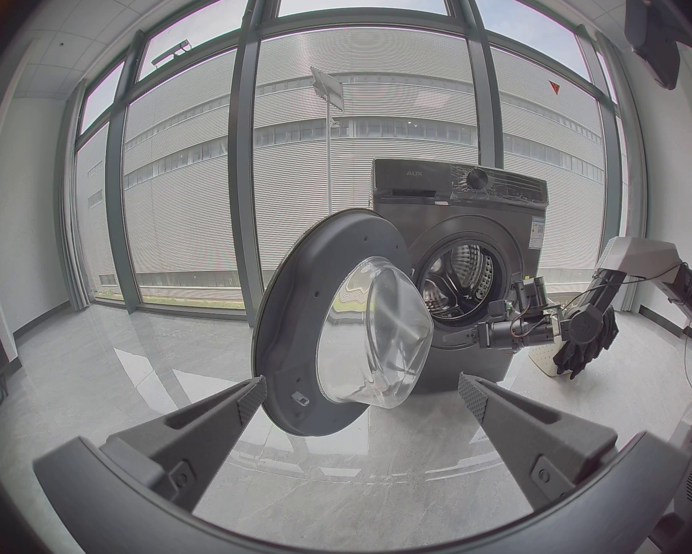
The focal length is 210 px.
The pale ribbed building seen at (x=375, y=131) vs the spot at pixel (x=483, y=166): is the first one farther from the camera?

yes

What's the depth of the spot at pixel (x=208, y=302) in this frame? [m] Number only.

1.430

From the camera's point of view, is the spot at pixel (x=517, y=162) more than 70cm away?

yes

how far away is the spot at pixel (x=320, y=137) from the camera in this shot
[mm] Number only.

1049

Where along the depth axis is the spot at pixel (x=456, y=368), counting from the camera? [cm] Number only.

66.8

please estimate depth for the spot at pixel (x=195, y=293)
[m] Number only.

1.417

